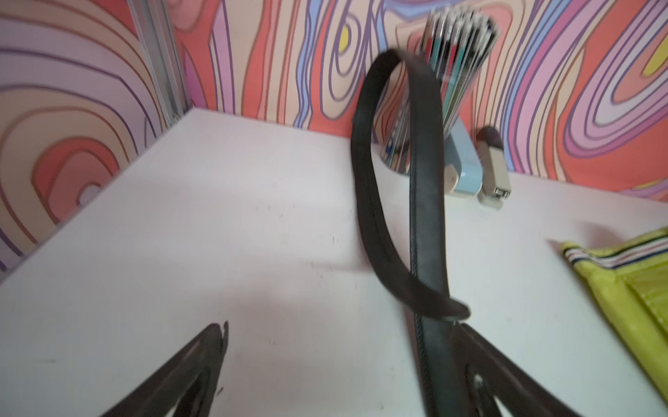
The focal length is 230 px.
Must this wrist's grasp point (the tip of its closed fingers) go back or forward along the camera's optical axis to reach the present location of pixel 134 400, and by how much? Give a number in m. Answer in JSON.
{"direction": "back", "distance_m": 0.035}

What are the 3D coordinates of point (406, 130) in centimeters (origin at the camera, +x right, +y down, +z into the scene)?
(9.9, -9.8, 32.6)

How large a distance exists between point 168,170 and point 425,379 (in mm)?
335

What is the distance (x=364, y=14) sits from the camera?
329 mm

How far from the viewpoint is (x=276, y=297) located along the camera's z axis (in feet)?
0.67

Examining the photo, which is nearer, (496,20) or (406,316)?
(406,316)

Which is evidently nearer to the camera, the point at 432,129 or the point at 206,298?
the point at 206,298

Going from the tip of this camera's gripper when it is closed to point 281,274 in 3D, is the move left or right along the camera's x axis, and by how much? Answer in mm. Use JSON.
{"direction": "left", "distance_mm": 51}

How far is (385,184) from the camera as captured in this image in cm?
34.4

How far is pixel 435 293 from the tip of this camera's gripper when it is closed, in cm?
10.8

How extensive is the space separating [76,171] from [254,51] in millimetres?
267

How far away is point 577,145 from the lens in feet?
1.48

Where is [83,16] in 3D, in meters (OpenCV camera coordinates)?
(-0.270, -0.190, 0.249)

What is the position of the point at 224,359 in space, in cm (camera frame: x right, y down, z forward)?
(-7.9, 10.3, 16.6)

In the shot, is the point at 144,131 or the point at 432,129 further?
the point at 144,131

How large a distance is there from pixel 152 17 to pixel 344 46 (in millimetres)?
266

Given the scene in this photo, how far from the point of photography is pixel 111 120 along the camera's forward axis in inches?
11.52

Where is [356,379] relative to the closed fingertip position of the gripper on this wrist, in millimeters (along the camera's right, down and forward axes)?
(16, 71, 78)

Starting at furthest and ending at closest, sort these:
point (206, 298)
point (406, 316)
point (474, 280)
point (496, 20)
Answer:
point (496, 20)
point (474, 280)
point (406, 316)
point (206, 298)

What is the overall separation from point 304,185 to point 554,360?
0.30m

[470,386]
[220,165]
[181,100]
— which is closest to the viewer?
[470,386]

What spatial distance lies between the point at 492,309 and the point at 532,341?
3.8 centimetres

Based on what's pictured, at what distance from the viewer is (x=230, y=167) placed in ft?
1.01

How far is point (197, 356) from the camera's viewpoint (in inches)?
3.15

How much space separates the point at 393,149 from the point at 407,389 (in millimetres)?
277

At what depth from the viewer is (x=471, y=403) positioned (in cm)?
8.0

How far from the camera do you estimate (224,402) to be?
0.15 meters
